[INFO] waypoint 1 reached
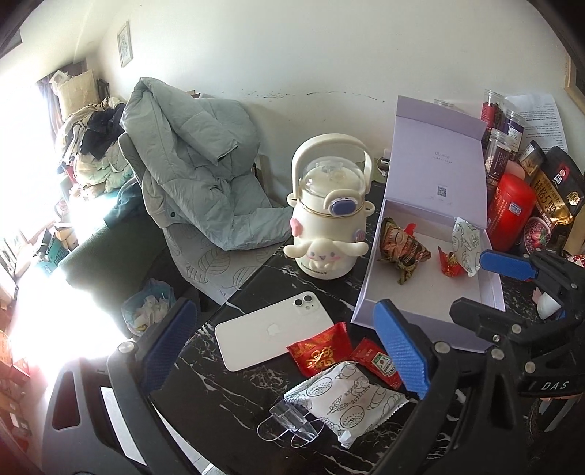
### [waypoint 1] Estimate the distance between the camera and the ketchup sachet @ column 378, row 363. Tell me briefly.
Roughly 22.1 cm.

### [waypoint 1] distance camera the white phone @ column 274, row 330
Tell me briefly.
Looks like 26.6 cm.

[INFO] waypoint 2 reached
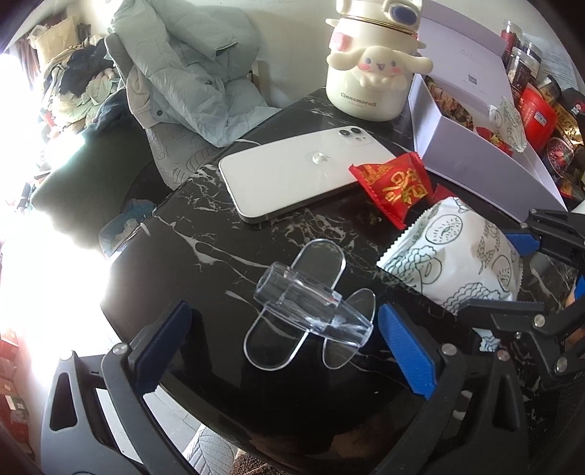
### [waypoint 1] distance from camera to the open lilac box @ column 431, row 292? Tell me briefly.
I'd estimate 28.9 cm.

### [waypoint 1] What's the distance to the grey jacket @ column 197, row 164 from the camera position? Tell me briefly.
I'd say 71.2 cm.

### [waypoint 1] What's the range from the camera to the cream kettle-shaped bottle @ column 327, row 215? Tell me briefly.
Close to 24.7 cm.

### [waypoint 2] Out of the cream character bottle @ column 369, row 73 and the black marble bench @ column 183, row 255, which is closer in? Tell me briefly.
The black marble bench is nearer the lens.

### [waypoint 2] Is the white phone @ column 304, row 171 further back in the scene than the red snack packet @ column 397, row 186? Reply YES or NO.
YES.

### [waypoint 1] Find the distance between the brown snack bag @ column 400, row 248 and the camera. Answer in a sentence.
The brown snack bag @ column 400, row 248 sits about 31.0 cm away.

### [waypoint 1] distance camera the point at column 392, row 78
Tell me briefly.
I'd say 46.4 cm.

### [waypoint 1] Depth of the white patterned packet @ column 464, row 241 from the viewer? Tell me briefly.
The depth is 25.9 cm.

